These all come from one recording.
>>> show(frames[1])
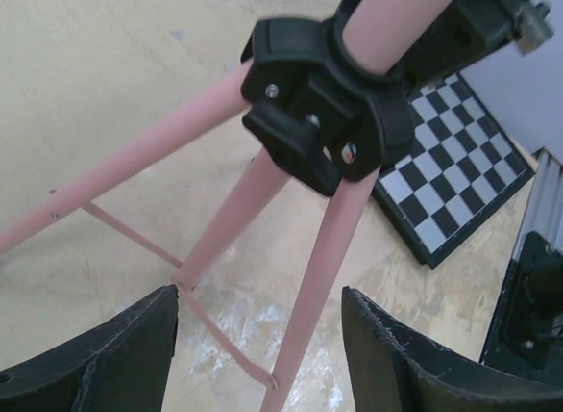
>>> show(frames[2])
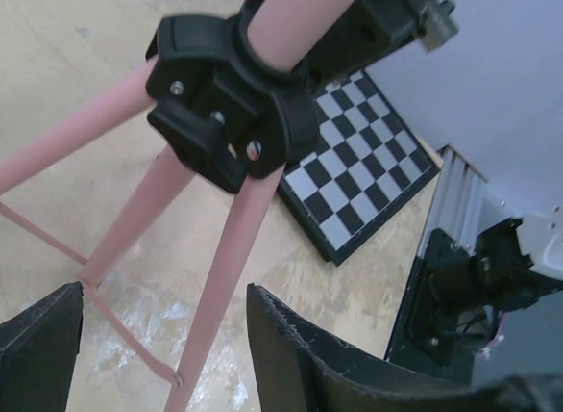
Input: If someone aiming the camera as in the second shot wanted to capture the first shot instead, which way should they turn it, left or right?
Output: Left.
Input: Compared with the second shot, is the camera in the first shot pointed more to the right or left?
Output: Left.
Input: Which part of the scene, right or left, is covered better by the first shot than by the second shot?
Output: Left.
